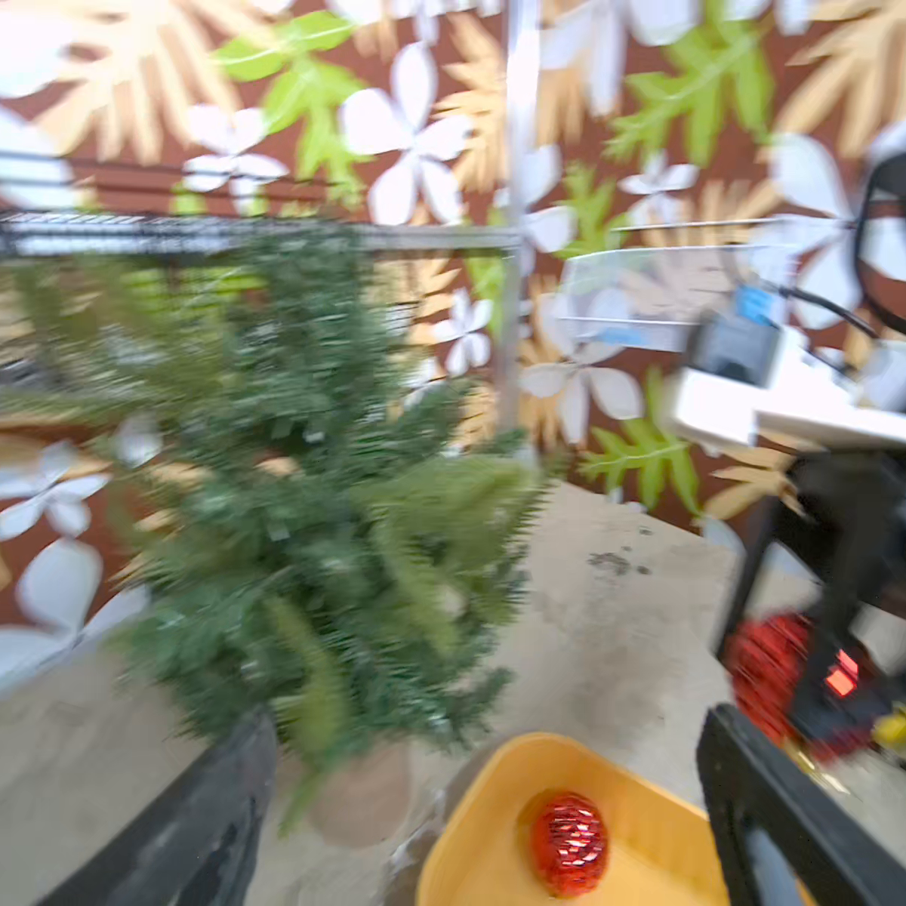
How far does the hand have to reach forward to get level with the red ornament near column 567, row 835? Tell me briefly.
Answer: Around 13.2 cm forward.
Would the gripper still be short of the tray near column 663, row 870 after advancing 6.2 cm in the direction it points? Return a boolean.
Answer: true
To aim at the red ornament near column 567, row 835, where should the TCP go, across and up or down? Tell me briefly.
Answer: That's 5.1 cm to the right and 28.4 cm down.
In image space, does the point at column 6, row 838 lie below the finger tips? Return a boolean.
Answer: True.
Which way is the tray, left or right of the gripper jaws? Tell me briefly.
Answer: It's right for the tray.
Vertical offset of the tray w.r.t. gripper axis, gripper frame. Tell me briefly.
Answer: Offset is 32.6 cm down.
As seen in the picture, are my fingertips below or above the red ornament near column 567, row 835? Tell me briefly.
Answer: In the picture, the fingertips are above the red ornament near column 567, row 835.
